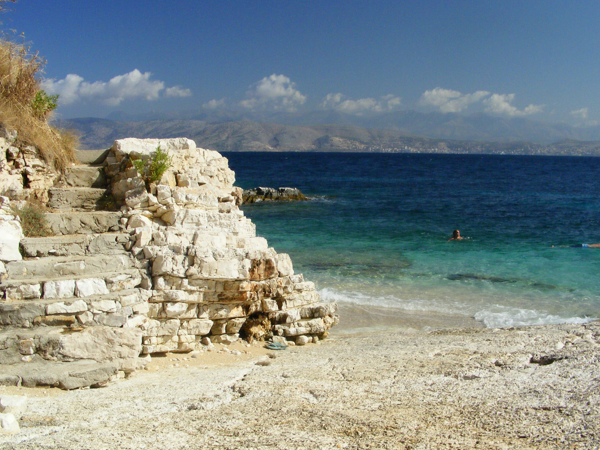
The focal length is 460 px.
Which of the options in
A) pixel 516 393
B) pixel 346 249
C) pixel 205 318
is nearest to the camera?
pixel 516 393

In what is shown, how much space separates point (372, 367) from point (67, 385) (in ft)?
13.5

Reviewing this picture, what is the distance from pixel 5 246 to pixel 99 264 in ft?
4.22

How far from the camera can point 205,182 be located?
9.41 metres

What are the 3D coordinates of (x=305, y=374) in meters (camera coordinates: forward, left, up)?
(6.44, -0.07, -2.12)

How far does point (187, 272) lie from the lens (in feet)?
24.7

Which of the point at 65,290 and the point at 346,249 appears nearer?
the point at 65,290

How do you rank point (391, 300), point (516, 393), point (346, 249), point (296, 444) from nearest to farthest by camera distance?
point (296, 444) < point (516, 393) < point (391, 300) < point (346, 249)

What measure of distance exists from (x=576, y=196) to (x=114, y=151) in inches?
1631

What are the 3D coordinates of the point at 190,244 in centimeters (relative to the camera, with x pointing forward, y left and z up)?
(792, 188, -33)

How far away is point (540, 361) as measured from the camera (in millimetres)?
6409

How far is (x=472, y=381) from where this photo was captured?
18.6 ft

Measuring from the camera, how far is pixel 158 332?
24.3ft

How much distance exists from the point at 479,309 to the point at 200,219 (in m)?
7.88

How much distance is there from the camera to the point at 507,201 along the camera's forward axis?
36616mm

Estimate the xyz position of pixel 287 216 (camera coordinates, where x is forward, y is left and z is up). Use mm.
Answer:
(28418, 781, 514)

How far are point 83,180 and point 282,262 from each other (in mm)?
4320

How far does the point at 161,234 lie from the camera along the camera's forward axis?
7.92 m

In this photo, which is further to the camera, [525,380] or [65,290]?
[65,290]

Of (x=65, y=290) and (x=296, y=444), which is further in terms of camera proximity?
(x=65, y=290)

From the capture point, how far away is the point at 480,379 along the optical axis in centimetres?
572

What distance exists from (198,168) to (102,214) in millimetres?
2152

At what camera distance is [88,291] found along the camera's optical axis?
6.69m
